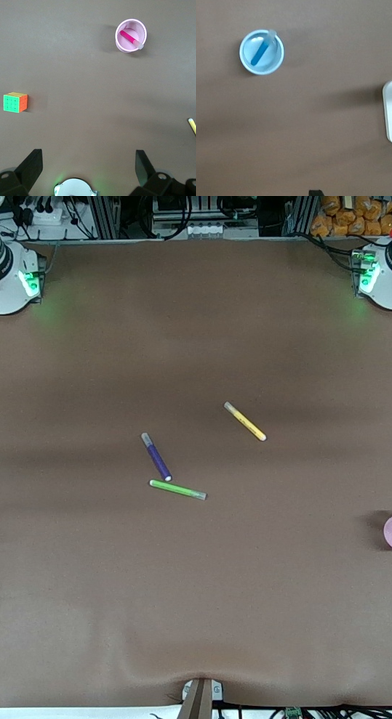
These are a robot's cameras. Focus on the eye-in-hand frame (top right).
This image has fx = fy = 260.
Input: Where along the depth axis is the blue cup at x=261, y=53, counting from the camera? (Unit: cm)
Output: It's 57.6 cm away.
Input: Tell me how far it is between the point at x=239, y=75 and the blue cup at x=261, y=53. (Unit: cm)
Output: It comes to 8.7 cm.
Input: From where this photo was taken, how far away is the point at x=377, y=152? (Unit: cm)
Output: 71.5 cm from the camera.
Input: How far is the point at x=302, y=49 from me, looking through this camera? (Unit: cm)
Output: It's 63.1 cm away.
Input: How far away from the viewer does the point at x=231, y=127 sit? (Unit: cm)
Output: It's 64.3 cm away.
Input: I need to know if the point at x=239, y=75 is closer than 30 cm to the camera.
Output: No.
